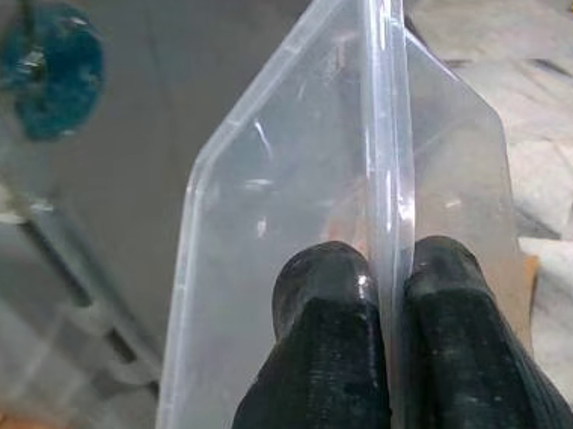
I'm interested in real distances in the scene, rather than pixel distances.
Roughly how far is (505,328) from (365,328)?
0.054 ft

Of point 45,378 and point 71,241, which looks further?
point 45,378

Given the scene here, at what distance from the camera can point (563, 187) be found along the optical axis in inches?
46.09

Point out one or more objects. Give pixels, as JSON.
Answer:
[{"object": "clear plastic container", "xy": [302, 208]}]

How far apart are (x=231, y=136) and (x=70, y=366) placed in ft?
1.52

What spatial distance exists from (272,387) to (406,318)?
2.2 cm

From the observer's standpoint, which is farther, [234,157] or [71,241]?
[71,241]

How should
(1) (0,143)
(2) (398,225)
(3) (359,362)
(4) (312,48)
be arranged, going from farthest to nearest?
1. (1) (0,143)
2. (4) (312,48)
3. (2) (398,225)
4. (3) (359,362)

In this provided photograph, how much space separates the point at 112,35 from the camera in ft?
1.26

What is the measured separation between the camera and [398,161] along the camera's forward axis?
96 mm

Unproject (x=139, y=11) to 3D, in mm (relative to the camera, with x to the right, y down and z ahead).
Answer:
(-94, -131, 407)

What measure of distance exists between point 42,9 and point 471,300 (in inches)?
12.68

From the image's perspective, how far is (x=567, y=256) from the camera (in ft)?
3.46

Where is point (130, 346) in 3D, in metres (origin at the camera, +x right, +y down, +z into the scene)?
(-0.115, 0.099, 0.459)

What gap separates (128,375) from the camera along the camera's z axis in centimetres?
51.8

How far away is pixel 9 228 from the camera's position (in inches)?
14.12

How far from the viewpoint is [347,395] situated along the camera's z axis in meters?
0.06

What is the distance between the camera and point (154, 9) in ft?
1.39
